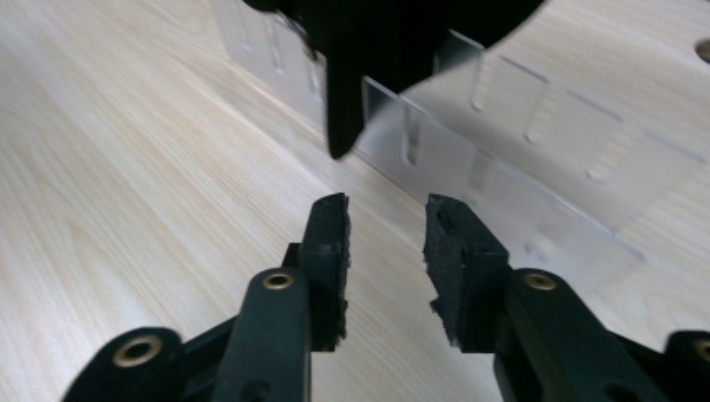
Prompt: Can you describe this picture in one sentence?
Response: A black two-jaw gripper is open above a pale wood-grain surface, with a clear slotted plastic structure and a dark object beyond it.

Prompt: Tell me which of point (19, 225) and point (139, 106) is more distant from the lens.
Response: point (139, 106)

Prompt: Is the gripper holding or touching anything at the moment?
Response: No, its jaws are open with nothing between them.

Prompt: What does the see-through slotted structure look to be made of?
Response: Clear plastic, possibly acrylic

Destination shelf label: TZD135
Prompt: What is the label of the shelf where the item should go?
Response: The destination shelf label is TZD135.

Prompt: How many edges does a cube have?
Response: A cube has 12 edges.

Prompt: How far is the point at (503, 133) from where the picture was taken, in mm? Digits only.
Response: 225

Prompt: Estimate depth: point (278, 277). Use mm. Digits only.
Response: 74

